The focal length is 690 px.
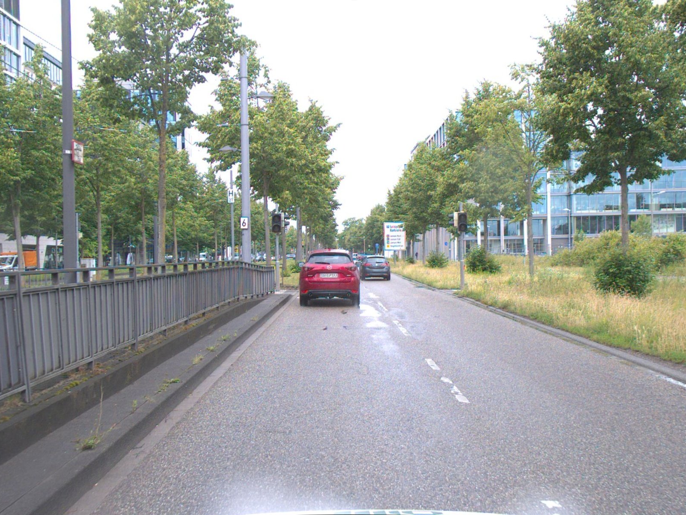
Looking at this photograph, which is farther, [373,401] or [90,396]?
[373,401]

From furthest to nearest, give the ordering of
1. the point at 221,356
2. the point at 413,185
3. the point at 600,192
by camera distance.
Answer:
the point at 413,185, the point at 600,192, the point at 221,356

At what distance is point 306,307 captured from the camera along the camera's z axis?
65.9 feet

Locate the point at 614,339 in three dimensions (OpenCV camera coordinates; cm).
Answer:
(461, 133, 1172)

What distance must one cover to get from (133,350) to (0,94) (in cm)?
2510

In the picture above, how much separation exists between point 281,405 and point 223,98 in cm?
2437

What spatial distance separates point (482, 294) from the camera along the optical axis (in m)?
22.1

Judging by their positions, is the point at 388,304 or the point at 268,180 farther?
the point at 268,180

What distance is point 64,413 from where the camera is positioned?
5.48m

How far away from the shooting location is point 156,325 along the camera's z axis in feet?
29.5

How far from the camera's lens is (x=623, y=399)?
7.44 metres

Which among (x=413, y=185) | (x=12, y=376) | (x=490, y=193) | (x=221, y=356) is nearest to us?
(x=12, y=376)

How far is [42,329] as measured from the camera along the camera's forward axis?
5.57 meters

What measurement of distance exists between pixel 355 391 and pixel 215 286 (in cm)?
633

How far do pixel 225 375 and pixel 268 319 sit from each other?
289 inches

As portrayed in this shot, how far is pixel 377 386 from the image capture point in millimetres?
8152

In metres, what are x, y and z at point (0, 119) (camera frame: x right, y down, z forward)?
(-14.09, -5.41, 28.63)

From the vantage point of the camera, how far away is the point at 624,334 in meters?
11.8

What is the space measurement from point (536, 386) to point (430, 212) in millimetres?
54848

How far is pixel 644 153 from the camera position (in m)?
22.0

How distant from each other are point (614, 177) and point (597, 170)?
4.98ft

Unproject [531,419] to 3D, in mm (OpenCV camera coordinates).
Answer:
(1783, 1465, 6538)

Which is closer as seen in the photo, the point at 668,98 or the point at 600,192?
the point at 668,98
